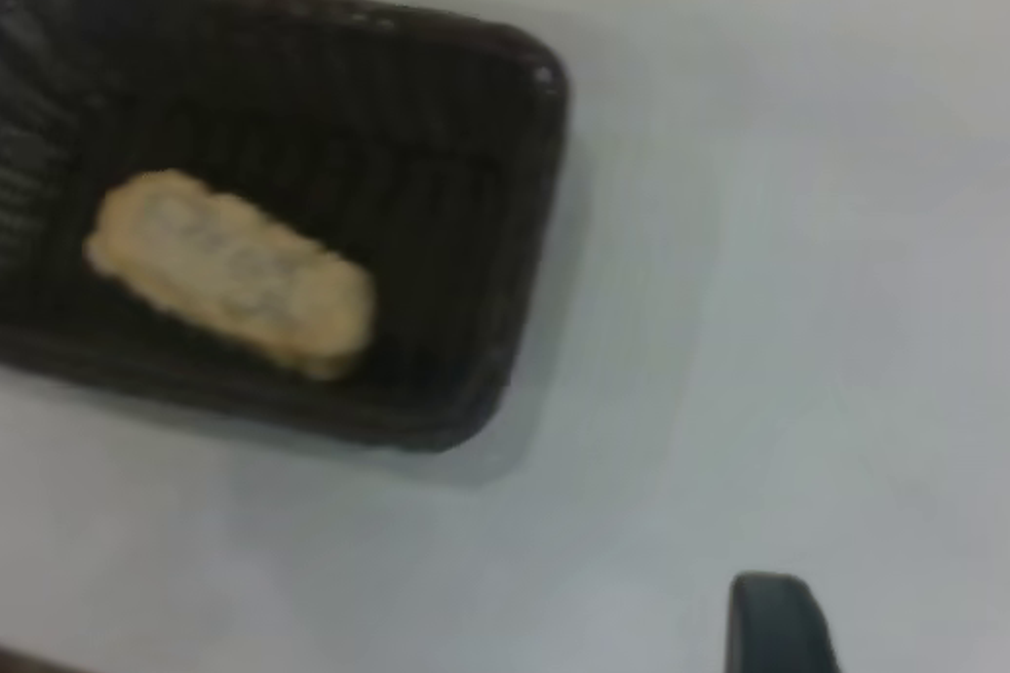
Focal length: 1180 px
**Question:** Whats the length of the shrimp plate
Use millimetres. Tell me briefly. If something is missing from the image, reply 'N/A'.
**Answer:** N/A

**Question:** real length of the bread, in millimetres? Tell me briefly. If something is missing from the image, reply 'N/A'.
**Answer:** About 152 millimetres, I think.

